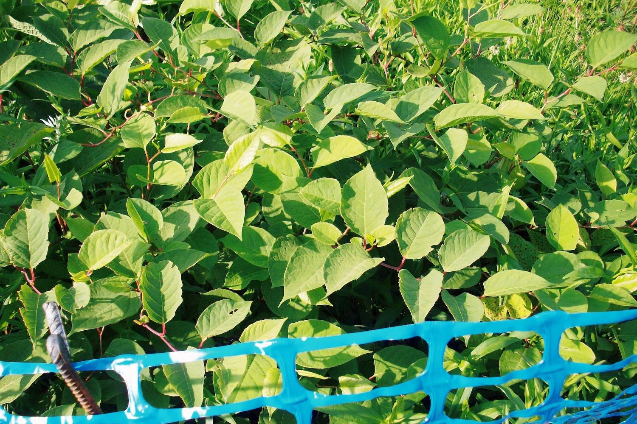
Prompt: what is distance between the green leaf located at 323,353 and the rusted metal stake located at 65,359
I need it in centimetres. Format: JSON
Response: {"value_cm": 28.8}

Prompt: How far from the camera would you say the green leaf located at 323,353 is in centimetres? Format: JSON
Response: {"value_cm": 87.4}

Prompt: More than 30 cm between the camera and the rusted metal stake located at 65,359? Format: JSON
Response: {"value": true}

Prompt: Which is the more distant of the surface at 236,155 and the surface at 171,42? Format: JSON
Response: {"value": "surface at 171,42"}

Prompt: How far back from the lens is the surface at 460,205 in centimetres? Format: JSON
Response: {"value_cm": 103.3}

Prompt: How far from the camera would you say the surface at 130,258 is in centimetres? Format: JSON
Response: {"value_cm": 86.3}

